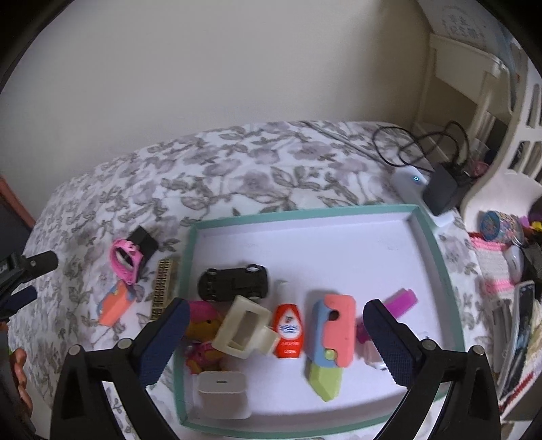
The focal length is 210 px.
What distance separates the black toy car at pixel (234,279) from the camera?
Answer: ~20.6 centimetres.
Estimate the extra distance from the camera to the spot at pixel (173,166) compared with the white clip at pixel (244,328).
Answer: ~20.4 centimetres.
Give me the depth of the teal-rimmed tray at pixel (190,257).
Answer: ~23.1 centimetres.
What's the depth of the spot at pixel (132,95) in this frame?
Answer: ~34.3 centimetres.
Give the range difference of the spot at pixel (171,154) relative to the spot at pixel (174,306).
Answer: ~31.3 centimetres.
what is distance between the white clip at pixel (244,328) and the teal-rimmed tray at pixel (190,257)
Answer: ~11.1 centimetres.
